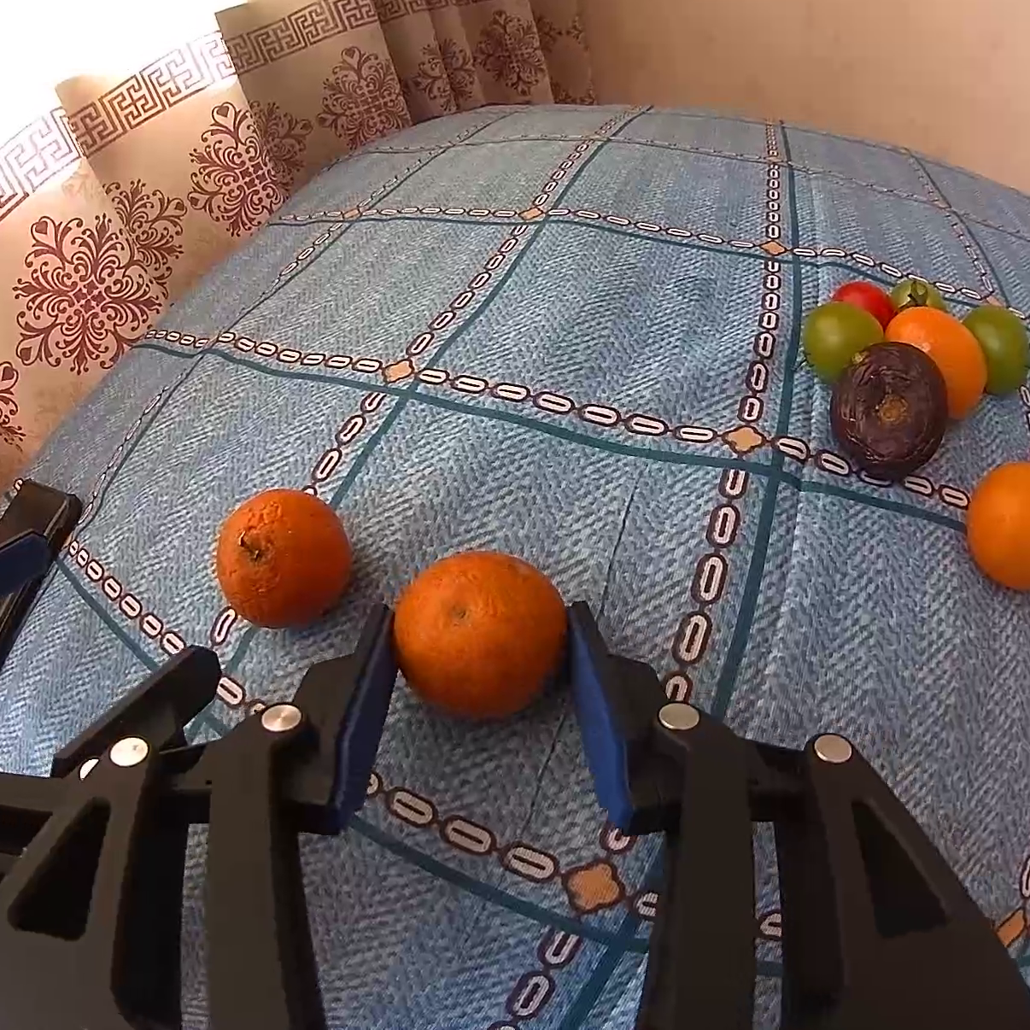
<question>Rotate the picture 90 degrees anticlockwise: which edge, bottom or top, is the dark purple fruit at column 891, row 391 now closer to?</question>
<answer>top</answer>
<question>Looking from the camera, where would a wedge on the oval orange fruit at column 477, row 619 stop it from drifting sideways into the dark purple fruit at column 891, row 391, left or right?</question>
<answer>right</answer>
